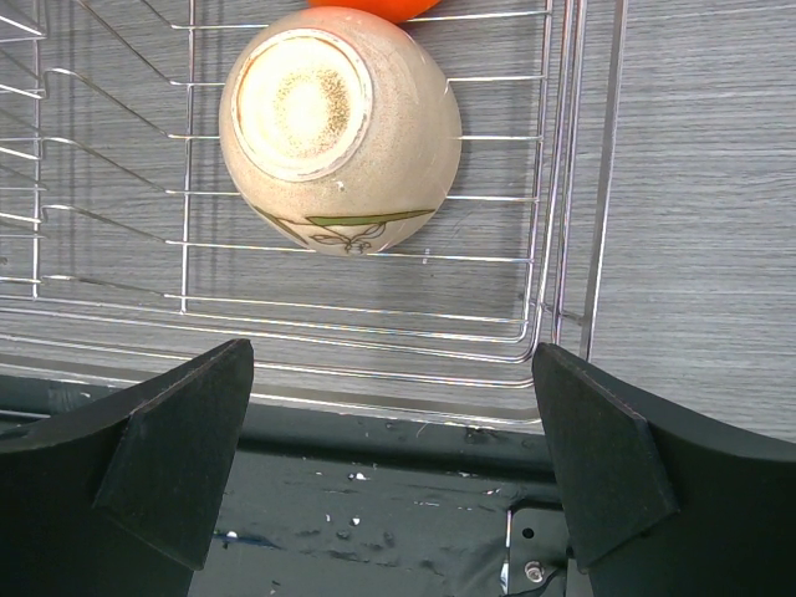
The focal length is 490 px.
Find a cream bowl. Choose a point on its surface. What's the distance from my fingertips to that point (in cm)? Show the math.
Where the fingertips would meet: pixel (390, 356), depth ≈ 14.9 cm
Cream bowl: pixel (341, 123), depth ≈ 18.9 cm
Forward = object depth - fingertip depth = 18.9 - 14.9 = 4.0 cm
Right of the fingertips ≈ -2.0 cm
Down from the fingertips ≈ -8.6 cm
Distance = √(forward² + right² + down²) = √(4.0² + (-2.0)² + (-8.6)²) = 9.7 cm
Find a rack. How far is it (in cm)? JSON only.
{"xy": [137, 260], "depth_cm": 31.8}
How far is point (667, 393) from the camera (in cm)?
25.2
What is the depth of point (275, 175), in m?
0.20
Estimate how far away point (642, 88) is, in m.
0.25
